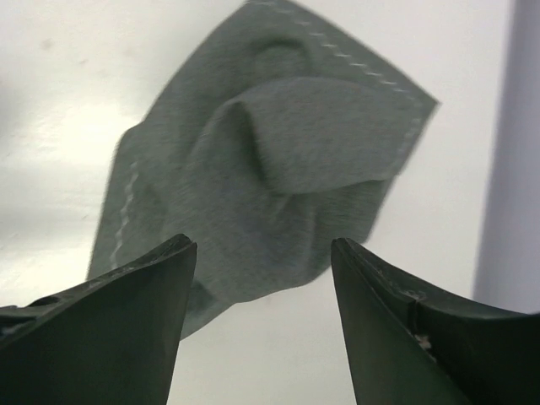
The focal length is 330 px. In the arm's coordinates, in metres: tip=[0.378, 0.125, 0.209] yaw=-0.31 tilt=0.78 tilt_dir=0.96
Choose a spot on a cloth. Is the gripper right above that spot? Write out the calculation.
Cloth: pixel (267, 153)
Spot straight below the gripper: (219, 202)
Offset right in the picture ≈ 0.046 m
Offset up in the picture ≈ 0.042 m
Picture right, in the arm's axes = (cos(yaw), sin(yaw)) = (cos(-0.31), sin(-0.31)) = (0.952, -0.305)
Picture up, in the arm's axes = (-sin(yaw), cos(yaw)) = (0.305, 0.952)
Move = offset right * picture right + offset up * picture up = 0.046 * (0.952, -0.305) + 0.042 * (0.305, 0.952) = (0.057, 0.026) m
New position = tip + move = (0.378, 0.125) + (0.057, 0.026) = (0.435, 0.151) m
Distance to move = sqrt(0.057^2 + 0.026^2) = 0.063 m
Lined up (within 0.02 m)? 0.063 >= 0.02, so no
